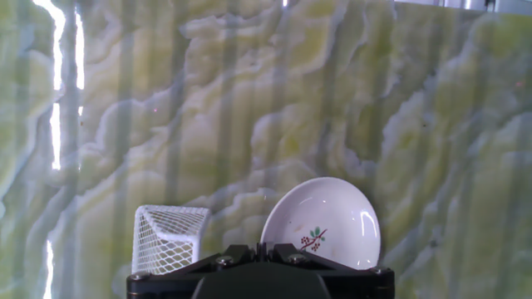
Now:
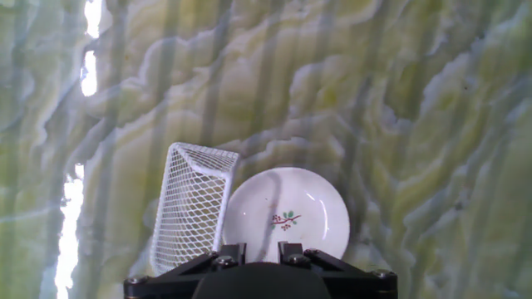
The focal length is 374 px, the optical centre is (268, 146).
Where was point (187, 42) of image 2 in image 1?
[143, 103]
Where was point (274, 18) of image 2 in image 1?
[228, 74]
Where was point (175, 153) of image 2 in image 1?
[142, 217]
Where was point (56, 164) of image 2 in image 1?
[17, 238]
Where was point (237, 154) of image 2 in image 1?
[206, 210]
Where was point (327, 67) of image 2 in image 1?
[285, 116]
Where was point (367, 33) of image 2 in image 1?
[322, 80]
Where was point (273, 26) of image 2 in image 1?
[229, 81]
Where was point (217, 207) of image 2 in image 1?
hidden
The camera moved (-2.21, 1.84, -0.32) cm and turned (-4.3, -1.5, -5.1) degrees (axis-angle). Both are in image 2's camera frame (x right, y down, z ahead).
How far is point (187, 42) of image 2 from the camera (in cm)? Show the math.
In image 1: (143, 103)
Lens distortion: small
Without the rotation = (143, 103) rotated by (4.3, 1.5, 5.1) degrees = (158, 64)
Disparity in x = 158 − 187 = -29 px
Pixels from centre = 158 − 268 = -110 px
Depth = (focal length × move right − pixels from centre × move ahead) ÷ disparity = (374 × (-2.21) − (-110) × (-0.32)) ÷ (-29) = (-826.54 − 35.2) ÷ (-29) = -861.74 ÷ (-29) = 29.7 cm
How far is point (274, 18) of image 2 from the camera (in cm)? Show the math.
In image 1: (228, 74)
Lens distortion: small
Without the rotation = (228, 74) rotated by (4.3, 1.5, 5.1) degrees = (245, 42)
Disparity in x = 245 − 274 = -29 px
Pixels from centre = 245 − 268 = -23 px
Depth = (focal length × move right − pixels from centre × move ahead) ÷ disparity = (374 × (-2.21) − (-23) × (-0.32)) ÷ (-29) = (-826.54 − 7.36) ÷ (-29) = -833.9 ÷ (-29) = 28.8 cm
